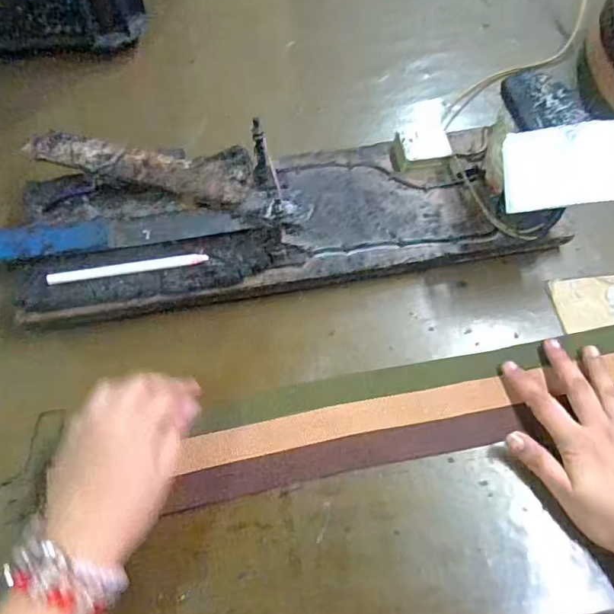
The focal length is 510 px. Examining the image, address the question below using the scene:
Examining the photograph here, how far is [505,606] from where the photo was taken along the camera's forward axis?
14.28 inches

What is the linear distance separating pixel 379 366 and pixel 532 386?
0.407ft

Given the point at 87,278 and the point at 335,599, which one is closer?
the point at 335,599

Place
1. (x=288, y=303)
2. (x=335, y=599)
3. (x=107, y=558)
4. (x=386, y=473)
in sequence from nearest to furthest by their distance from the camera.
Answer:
(x=107, y=558) → (x=335, y=599) → (x=386, y=473) → (x=288, y=303)

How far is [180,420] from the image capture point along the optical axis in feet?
1.177

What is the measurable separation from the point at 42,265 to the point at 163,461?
0.204 m

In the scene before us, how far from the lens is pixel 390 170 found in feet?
1.672

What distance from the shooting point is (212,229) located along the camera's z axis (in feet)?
1.448

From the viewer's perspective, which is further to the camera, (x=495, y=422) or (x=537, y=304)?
(x=537, y=304)

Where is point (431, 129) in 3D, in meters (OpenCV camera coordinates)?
(0.124, -0.177, 0.508)

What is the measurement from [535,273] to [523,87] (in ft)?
0.546

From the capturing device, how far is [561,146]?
403 millimetres

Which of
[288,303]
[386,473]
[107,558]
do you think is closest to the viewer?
[107,558]

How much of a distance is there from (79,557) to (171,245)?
0.248 m

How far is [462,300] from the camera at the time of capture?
471mm

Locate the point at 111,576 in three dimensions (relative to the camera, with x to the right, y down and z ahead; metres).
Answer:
(-0.113, 0.156, 0.295)

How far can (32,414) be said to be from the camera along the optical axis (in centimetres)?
41.6

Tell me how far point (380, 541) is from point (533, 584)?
10.9 centimetres

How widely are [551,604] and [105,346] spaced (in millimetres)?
386

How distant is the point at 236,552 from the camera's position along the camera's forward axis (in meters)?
0.372

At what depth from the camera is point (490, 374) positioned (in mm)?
445

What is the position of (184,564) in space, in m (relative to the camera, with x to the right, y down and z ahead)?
(-0.087, 0.182, 0.362)
